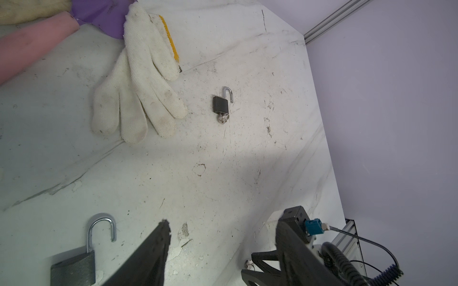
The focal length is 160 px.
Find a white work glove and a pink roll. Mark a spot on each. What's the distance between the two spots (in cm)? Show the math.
White work glove: at (134, 84), depth ≈ 21.0 cm
Pink roll: at (61, 28), depth ≈ 16.9 cm
Offset in the image plane ≈ 6.8 cm
Depth offset = 21.0 - 16.9 = 4.1 cm
Straight-line distance = √(offset in the image plane² + depth offset²) = √(6.8² + 4.1²) = 7.9 cm
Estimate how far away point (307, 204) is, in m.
0.444
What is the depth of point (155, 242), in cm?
7.6
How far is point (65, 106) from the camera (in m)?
0.180
